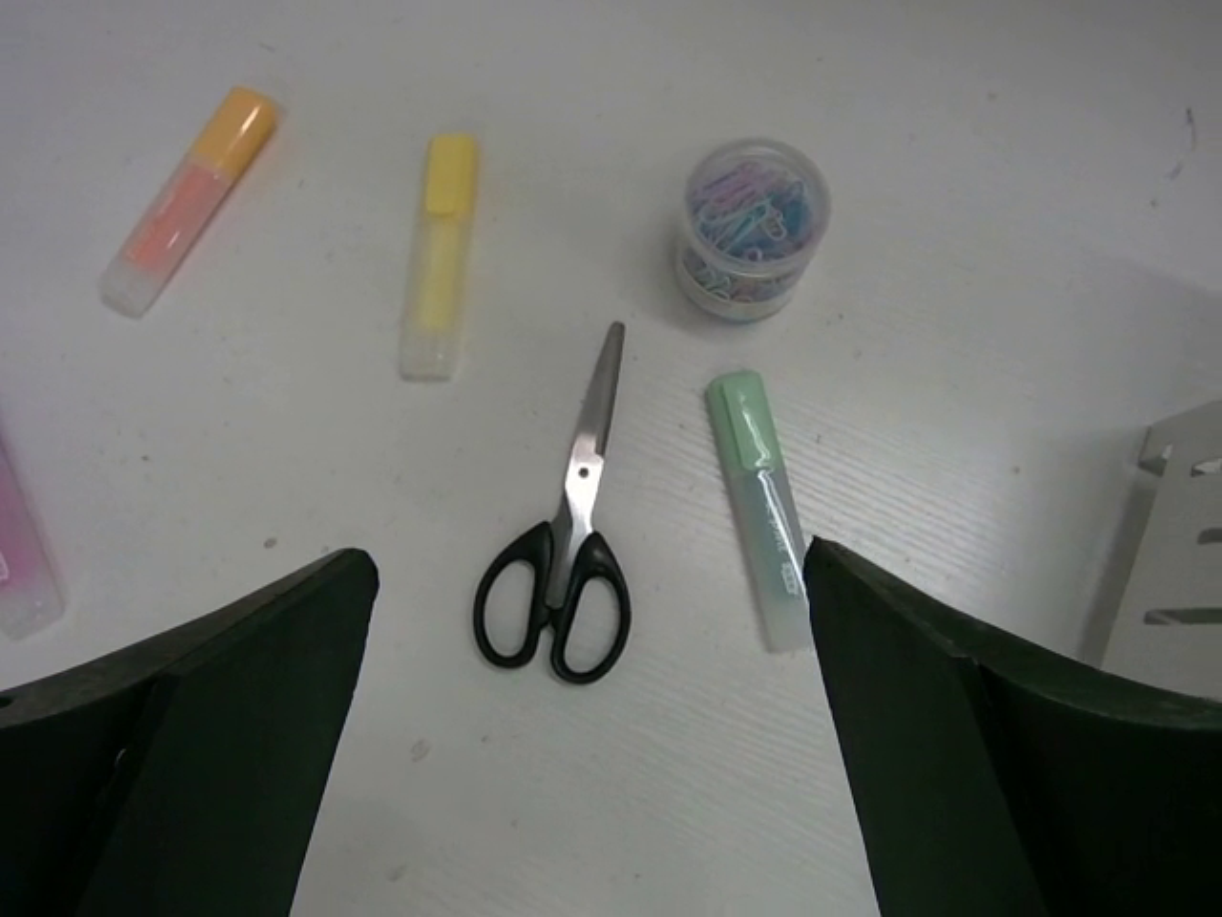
Query: Filling the blank in 'the yellow highlighter near (430, 339) is to the ___ of the green highlighter near (745, 430)', which word makes it false, right or left?
Result: Right
Query: Suppose a caption reads 'the orange highlighter near (239, 128) appears on the right side of the green highlighter near (745, 430)'. Is the caption correct?
Result: No
Query: If you rotated the image a half turn, which side of the orange highlighter near (239, 128) would the yellow highlighter near (430, 339) be on, right or left?
Result: Left
